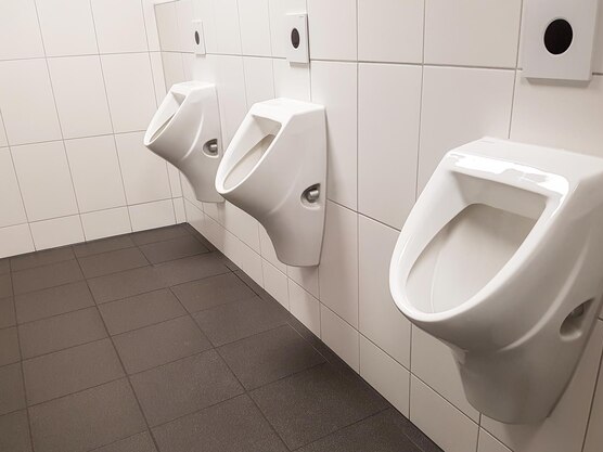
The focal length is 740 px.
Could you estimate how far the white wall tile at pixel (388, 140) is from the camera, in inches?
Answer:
~81.7 in
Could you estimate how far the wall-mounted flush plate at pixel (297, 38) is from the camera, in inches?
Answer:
~92.6 in
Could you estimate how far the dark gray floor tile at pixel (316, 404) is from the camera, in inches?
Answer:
~93.7 in
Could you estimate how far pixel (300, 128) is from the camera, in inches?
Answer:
~90.2 in
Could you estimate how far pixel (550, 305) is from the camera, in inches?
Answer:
~61.3 in
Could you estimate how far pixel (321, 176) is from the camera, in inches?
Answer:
~94.3 in
